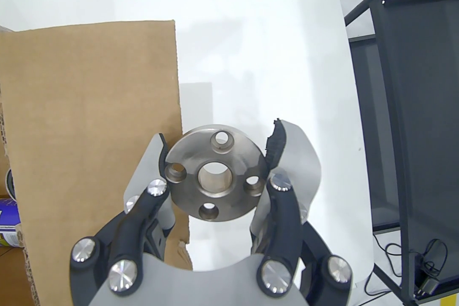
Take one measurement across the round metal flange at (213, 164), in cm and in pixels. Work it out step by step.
Actual span ≈ 5.6 cm
Edges: (202, 126), (230, 219)
Apparent span = √((230 − 202)² + (219 − 126)²) = 97 px
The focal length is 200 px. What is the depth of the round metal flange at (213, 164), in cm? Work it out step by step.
Distance from the camera = focal length × actual span / apparent span = 200 × 5.6 / 97 = 11.5 cm
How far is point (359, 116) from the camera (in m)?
0.265
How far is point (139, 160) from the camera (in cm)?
13.8
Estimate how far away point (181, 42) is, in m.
0.278
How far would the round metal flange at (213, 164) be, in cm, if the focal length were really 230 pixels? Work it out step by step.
Distance from the camera = focal length × actual span / apparent span = 230 × 5.6 / 97 = 13.3 cm
